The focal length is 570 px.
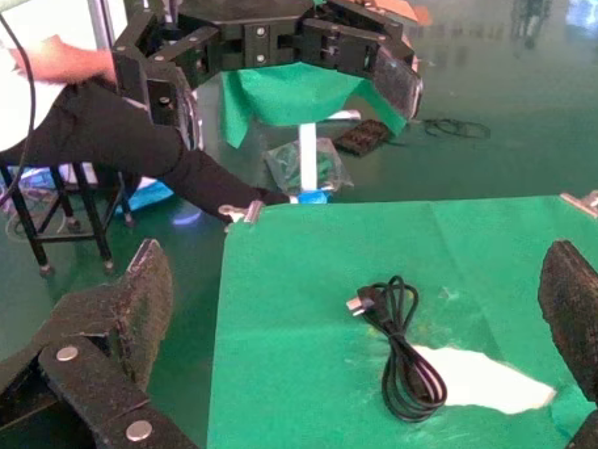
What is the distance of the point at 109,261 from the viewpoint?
1.878 meters

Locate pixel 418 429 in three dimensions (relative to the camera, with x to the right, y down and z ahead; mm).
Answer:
(122, 208, 576)

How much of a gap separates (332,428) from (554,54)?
3090 millimetres

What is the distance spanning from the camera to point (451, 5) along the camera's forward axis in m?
3.815

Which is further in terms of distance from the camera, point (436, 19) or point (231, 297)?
point (436, 19)

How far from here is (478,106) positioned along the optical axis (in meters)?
2.607

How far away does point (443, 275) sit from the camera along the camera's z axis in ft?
2.534

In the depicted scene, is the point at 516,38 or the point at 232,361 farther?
the point at 516,38

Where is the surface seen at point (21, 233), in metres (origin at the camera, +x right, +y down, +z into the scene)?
(-0.988, 0.030, 2.066)

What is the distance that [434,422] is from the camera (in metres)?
0.583

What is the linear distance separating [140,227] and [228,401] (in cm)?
151.1

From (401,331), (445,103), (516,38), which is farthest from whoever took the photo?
(516,38)

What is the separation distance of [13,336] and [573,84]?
2.645 m

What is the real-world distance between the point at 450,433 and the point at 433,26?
11.113ft

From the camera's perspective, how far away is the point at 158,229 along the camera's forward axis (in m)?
2.022

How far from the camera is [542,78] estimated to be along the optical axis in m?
2.840

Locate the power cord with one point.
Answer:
(399,351)

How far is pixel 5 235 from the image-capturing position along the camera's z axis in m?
2.059
